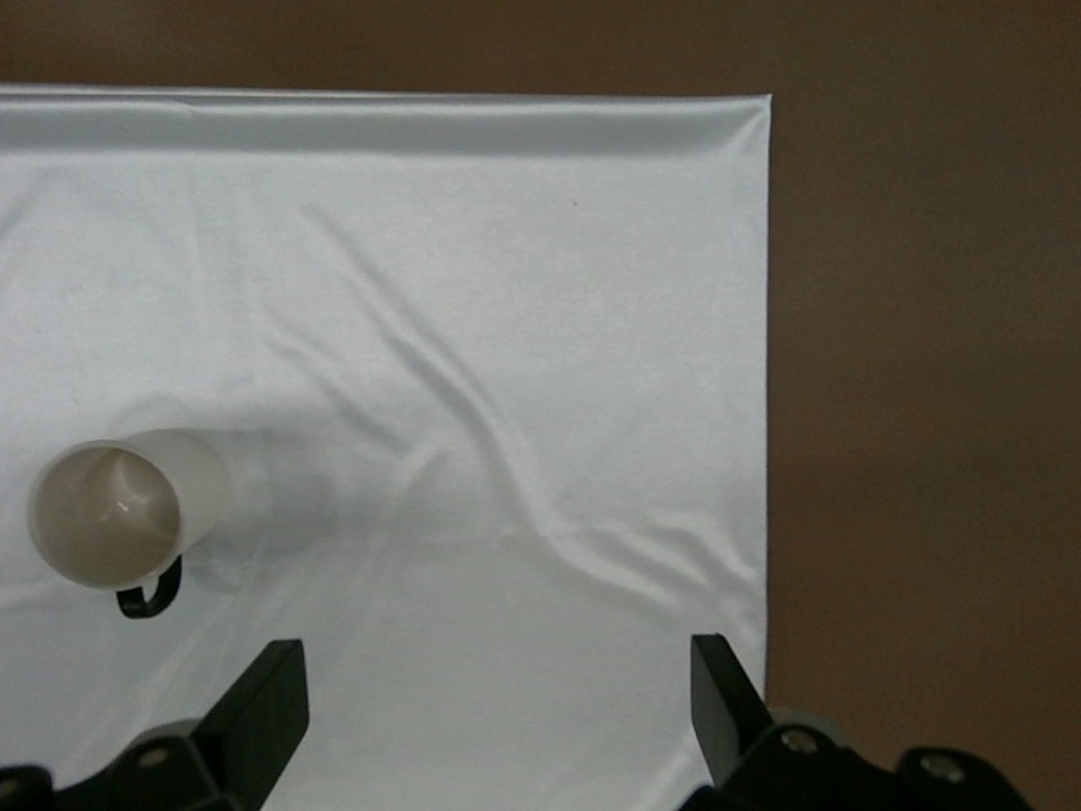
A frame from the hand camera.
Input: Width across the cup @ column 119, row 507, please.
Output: About 3.9 inches.
